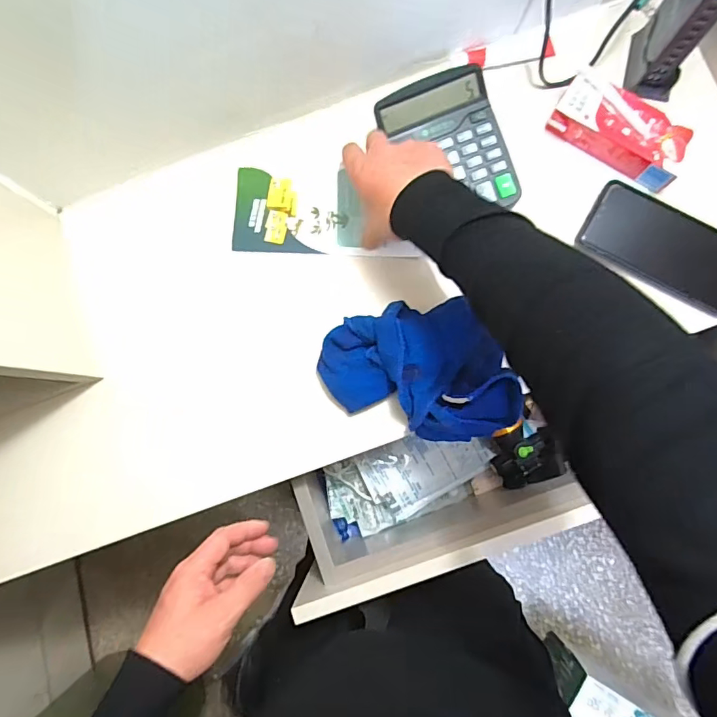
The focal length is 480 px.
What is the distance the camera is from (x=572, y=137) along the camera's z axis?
50.3 cm

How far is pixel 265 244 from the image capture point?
528mm

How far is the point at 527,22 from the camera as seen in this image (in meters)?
0.514

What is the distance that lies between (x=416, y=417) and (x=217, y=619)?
0.781ft

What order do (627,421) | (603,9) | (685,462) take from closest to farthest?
(685,462) < (627,421) < (603,9)

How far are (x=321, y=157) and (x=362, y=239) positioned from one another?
0.337ft

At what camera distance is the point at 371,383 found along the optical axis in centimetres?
48.7

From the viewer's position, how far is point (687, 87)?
500mm

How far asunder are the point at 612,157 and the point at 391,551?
19.03 inches

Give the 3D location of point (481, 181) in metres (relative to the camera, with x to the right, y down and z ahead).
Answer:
(0.129, -0.185, 0.498)

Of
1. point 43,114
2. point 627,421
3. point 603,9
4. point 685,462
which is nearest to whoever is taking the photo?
point 685,462

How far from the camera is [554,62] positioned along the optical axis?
1.714ft

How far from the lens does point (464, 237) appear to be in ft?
1.102

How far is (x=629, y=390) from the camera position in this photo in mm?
235

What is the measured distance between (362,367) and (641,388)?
0.939 feet

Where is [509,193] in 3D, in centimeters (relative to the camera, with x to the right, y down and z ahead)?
(15.7, -17.1, 49.4)

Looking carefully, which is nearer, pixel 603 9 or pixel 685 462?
pixel 685 462

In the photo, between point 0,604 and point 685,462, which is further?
point 0,604

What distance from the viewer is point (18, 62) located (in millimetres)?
434

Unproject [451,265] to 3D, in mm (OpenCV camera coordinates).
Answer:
(68, -68, 350)

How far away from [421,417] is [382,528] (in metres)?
0.226

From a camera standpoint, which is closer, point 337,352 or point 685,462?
point 685,462

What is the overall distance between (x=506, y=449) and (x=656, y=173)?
34.0 cm
